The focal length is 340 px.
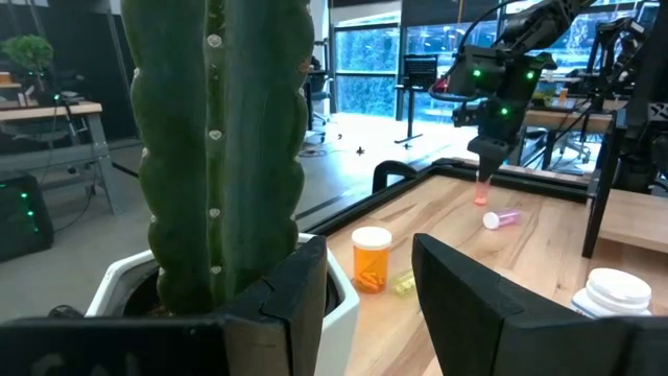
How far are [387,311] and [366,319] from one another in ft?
0.08

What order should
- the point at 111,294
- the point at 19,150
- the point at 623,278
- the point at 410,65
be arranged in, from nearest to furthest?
the point at 111,294, the point at 623,278, the point at 19,150, the point at 410,65

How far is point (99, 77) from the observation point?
3.54 meters

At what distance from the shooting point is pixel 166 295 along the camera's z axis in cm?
16.5

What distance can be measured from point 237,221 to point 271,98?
53 mm

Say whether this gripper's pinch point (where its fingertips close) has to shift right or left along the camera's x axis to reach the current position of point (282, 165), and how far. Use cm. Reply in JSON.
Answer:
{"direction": "left", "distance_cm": 3.4}

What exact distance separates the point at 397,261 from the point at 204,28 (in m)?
0.40

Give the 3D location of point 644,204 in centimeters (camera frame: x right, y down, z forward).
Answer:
(47.1, 2.0, 51.4)

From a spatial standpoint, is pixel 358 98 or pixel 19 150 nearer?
pixel 19 150

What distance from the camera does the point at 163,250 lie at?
0.15 metres

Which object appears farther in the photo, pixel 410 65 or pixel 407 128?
pixel 407 128

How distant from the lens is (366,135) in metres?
4.89

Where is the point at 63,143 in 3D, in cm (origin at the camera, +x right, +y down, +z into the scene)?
(-206.0, -35.8, 251.3)

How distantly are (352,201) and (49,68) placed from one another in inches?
92.37

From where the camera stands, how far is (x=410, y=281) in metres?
0.41

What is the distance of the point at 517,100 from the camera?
1.679 ft

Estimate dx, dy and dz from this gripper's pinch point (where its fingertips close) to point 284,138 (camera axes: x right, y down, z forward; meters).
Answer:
(-0.033, -0.042, 0.036)

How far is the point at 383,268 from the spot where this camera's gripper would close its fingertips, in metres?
0.29

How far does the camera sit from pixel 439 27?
4.12m

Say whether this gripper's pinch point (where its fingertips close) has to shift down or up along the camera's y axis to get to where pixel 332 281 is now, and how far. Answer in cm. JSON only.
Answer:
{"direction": "down", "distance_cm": 3.4}

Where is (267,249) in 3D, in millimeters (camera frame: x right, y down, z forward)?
(-33, 28, 162)

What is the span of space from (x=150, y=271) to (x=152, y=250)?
53 millimetres

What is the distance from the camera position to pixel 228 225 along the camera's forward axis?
0.451ft

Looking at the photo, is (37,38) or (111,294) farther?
(37,38)

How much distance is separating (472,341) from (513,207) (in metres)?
0.63

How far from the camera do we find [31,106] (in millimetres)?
2235

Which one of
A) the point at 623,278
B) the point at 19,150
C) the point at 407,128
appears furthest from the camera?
the point at 407,128
